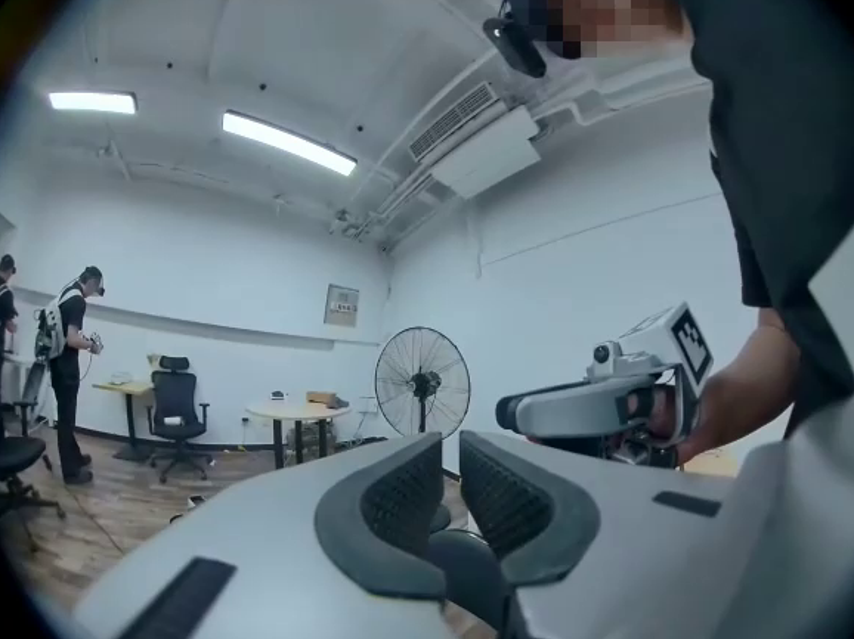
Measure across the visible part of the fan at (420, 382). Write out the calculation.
Real span: about 65.1 cm
Edge pixels: (376, 382), (469, 382)
Span in the image = 469 - 376 = 93 px
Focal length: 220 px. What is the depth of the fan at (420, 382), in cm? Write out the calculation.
Distance from the camera = focal length * real span / span in the image = 220 * 65.1 / 93 = 154.0 cm
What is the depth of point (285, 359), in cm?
251.7
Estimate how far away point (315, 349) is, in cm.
280.4
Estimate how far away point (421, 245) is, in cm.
307.9
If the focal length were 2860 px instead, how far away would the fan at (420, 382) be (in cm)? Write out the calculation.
Distance from the camera = focal length * real span / span in the image = 2860 * 65.1 / 93 = 2002.0 cm
